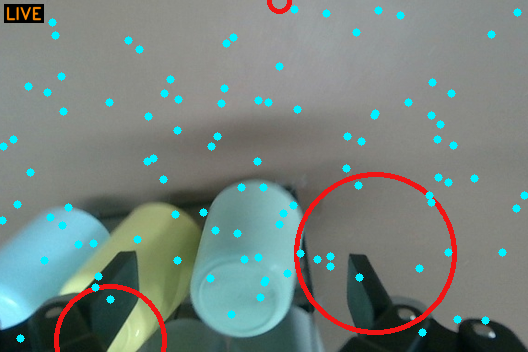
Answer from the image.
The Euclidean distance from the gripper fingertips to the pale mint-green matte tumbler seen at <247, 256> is 1.4 in.
